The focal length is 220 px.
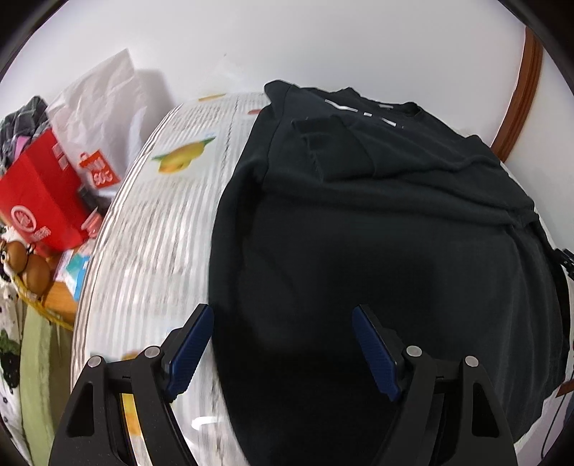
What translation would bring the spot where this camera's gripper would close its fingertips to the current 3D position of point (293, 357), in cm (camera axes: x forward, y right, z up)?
(-1.3, 0.6, -2.8)

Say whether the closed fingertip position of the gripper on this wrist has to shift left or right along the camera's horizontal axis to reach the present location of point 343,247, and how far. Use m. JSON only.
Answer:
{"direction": "right", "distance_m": 0.045}

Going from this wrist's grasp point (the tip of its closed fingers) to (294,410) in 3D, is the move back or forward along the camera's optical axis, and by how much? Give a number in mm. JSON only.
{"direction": "back", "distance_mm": 31}

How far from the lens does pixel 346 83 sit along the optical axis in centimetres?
38.6

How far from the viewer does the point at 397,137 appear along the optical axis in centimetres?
20.7

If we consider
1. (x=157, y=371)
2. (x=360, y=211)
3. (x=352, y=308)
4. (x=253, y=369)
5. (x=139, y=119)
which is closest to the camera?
(x=157, y=371)

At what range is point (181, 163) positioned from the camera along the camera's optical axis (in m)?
0.226

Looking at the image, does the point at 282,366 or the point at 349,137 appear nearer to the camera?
the point at 282,366

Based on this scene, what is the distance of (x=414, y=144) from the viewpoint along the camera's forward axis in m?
0.209

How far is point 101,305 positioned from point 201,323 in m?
0.110

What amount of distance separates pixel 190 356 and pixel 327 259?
111 millimetres

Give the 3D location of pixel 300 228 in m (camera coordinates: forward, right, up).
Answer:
(0.170, 0.014, 0.015)

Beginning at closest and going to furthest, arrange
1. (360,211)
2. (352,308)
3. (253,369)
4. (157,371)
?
(157,371), (253,369), (352,308), (360,211)

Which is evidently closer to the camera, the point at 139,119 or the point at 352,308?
the point at 352,308

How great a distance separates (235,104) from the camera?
1.107ft

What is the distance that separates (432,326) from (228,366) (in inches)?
5.55

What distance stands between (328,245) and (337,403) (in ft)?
0.359

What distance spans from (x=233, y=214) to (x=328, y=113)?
8.27 inches

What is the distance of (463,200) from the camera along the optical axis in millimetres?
196

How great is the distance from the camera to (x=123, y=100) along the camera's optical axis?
0.895 ft

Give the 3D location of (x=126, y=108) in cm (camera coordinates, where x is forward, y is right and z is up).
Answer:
(28.9, -31.1, 27.7)

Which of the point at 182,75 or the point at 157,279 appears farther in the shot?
the point at 182,75

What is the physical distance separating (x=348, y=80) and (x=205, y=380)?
566 mm

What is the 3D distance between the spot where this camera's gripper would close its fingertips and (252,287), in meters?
0.024

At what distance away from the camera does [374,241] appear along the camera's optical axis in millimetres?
165

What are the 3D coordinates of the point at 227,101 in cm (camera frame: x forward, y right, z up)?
(35.2, -10.7, 28.5)

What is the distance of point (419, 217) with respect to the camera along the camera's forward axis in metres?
0.182
